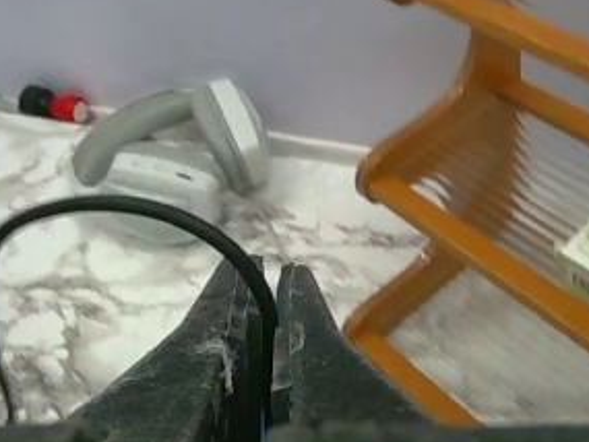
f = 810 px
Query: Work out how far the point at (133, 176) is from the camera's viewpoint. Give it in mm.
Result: 696
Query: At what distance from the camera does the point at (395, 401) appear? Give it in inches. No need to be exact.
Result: 3
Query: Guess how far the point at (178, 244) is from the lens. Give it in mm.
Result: 748
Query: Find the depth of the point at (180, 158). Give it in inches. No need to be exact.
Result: 28
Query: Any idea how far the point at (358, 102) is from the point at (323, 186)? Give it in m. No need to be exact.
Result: 0.09
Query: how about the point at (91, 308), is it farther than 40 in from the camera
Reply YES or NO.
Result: NO
